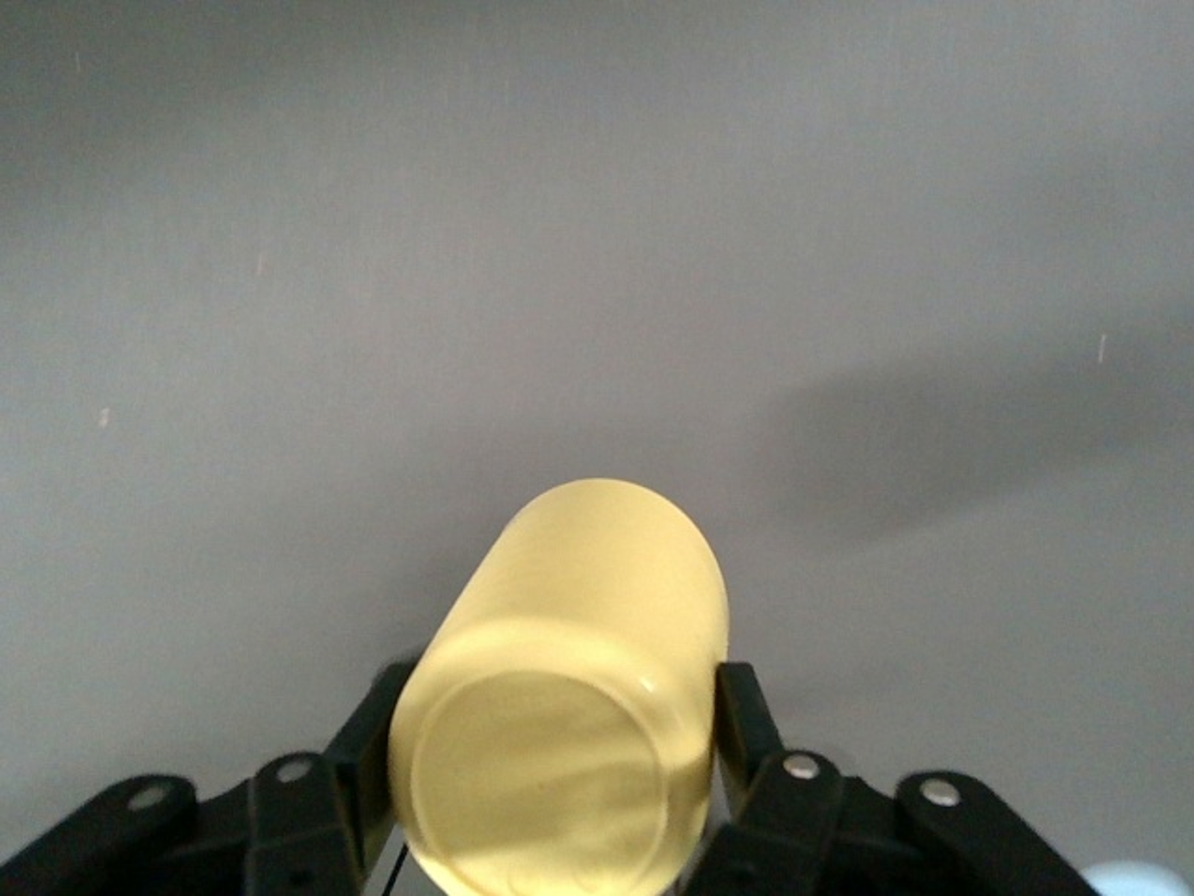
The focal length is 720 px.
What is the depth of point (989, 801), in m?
0.101
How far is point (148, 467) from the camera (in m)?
0.382
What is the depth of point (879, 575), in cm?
35.5
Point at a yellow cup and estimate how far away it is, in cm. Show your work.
Pixel: (553, 727)
Edge pixels: (405, 687), (713, 687)
Apparent size = 713 - 405 = 308 px
Physical size ≈ 5.7 cm
Depth = focal length × physical size / apparent size = 720 × 5.7 / 308 = 13.3 cm
